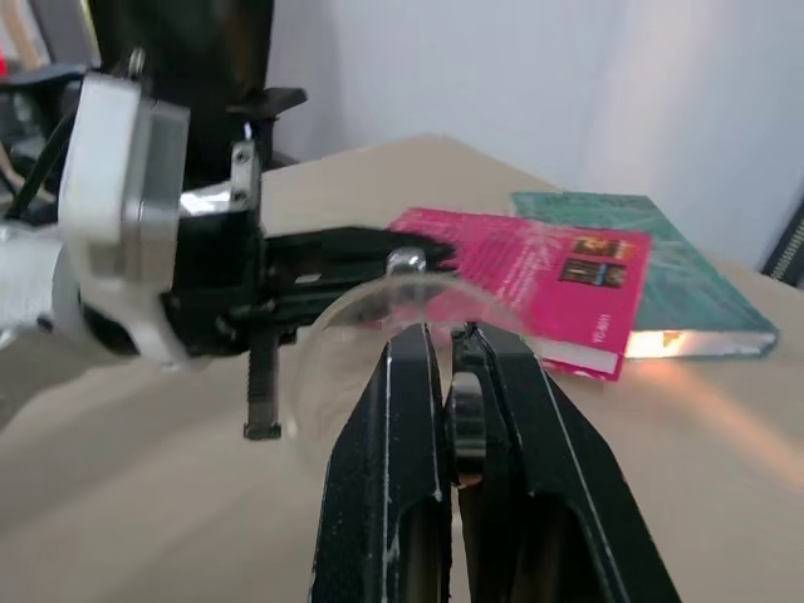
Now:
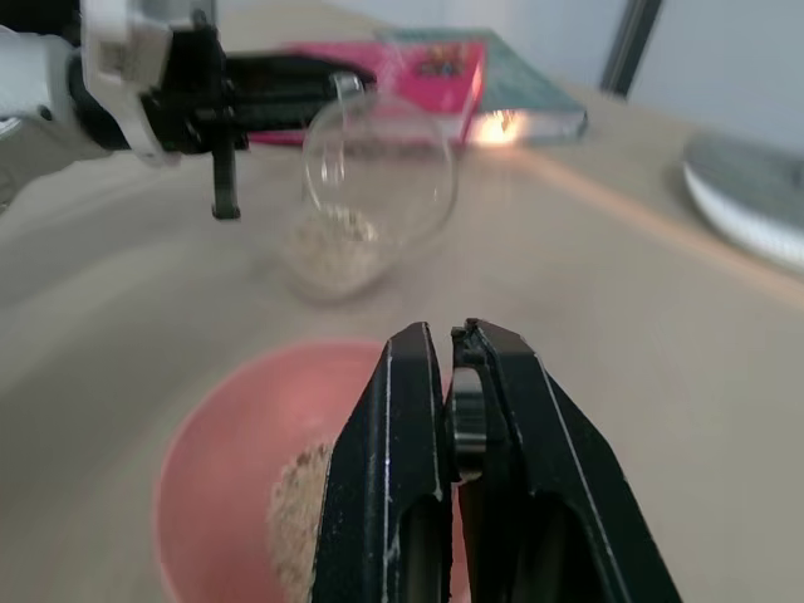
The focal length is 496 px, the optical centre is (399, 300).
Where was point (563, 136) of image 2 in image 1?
[740, 353]
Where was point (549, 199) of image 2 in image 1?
[730, 464]
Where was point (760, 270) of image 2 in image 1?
out of view
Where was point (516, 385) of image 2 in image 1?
on the gripper
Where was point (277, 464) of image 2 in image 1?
out of view
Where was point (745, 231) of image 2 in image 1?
out of view
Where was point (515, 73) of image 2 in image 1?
[677, 262]
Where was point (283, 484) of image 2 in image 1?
out of view
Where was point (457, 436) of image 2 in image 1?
on the gripper
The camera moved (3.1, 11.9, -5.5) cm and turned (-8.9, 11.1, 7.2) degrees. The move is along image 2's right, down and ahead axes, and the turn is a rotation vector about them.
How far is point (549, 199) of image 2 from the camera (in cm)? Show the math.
In image 1: (730, 464)
Lens distortion: small
Without the rotation = (730, 464) rotated by (8.9, -11.1, -7.2) degrees = (609, 339)
Shift in y = 339 - 199 = 140 px
Pixels from centre = 339 - 300 = 39 px
Depth = (focal length * move down - pixels from centre * move ahead) / shift = (496 * 11.9 - 39 * (-5.5)) / 140 = (5902.4 - (-214.5)) / 140 = 6116.9 / 140 = 43.7 cm
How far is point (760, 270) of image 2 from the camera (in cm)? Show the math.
In image 1: out of view, so can't triangulate
Depth by eye ≈ 37.4 cm
